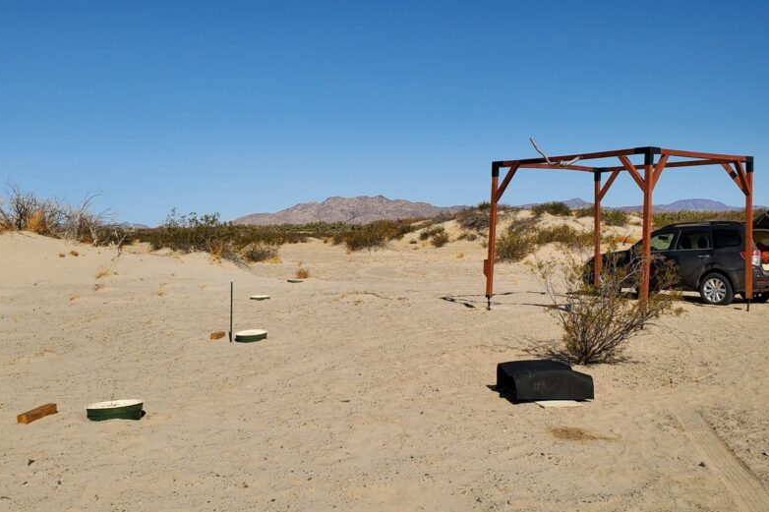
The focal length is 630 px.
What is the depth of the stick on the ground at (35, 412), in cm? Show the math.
Edges: (16, 421), (57, 405)
Actual size ≈ 41.3 cm
Size in the image = sqrt((57 - 16)^2 + (421 - 405)^2) = 44 px
Distance = focal length * actual size / size in the image = 630 * 41.3 / 44 = 591.3 cm
